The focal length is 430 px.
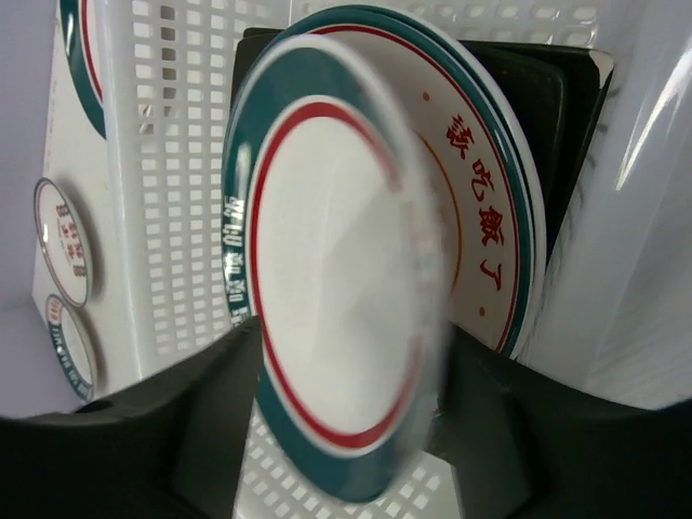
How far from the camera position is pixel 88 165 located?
21.32 inches

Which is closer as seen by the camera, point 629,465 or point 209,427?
point 629,465

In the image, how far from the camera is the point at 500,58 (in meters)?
0.158

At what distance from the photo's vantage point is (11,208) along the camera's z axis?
0.699 metres

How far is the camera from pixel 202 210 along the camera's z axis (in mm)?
284

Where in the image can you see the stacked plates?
(487,215)

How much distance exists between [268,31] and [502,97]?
0.531 ft

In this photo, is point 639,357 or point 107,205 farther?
point 107,205

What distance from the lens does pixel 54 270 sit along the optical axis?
691 millimetres

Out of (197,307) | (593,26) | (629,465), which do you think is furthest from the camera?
(197,307)

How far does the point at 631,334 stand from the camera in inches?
7.19

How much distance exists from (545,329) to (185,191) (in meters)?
0.235

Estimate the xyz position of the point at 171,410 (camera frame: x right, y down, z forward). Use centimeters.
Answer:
(-3.2, 2.7, 7.6)

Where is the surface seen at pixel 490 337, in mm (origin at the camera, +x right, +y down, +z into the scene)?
(51, 28, 156)

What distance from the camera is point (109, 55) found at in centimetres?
22.3

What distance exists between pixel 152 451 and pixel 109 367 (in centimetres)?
70.2

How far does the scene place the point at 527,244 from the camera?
141 mm

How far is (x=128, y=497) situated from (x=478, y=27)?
0.703 feet
